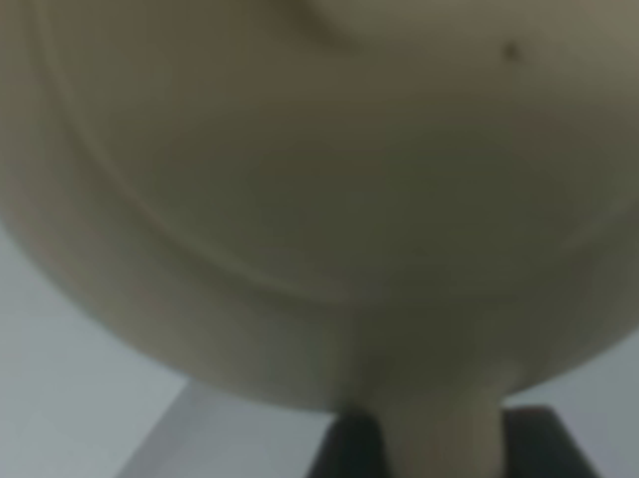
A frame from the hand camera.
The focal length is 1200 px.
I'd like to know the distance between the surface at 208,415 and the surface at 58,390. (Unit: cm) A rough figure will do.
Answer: 5
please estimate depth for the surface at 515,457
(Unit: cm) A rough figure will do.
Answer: 11
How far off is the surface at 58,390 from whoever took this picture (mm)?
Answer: 362
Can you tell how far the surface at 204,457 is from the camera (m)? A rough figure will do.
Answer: 0.39
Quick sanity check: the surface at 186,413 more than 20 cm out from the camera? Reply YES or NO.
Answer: YES.
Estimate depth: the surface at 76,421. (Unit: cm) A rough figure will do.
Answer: 38
